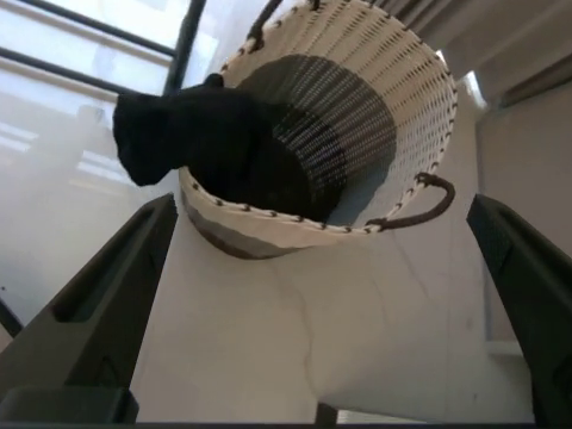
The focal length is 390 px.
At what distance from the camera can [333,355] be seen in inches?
35.46

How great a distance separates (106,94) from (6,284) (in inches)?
16.37

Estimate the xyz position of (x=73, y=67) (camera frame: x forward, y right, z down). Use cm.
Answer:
(79.4, -43.9, -30.5)

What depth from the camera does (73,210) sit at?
741 mm

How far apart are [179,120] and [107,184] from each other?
0.436 meters

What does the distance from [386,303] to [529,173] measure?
609 millimetres

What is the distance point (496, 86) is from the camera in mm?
1285

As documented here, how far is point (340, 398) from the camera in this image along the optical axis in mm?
886

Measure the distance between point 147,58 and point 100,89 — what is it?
0.129m

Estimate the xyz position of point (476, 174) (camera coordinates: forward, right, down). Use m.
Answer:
(1.261, 0.633, -0.133)

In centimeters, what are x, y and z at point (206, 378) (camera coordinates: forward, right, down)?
(77.4, -15.9, 33.0)

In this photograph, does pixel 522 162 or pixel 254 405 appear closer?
pixel 254 405

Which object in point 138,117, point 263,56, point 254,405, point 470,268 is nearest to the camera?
point 138,117

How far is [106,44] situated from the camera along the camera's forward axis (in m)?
0.831

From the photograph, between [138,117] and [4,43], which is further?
[4,43]

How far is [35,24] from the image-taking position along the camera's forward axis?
2.551 feet

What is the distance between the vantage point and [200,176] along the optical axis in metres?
0.479

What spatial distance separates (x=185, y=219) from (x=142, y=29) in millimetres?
446

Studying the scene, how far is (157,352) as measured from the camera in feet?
2.447

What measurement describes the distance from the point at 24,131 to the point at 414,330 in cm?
100.3

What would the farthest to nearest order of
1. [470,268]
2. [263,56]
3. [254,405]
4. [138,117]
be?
[470,268] → [254,405] → [263,56] → [138,117]

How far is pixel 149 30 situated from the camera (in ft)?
2.864
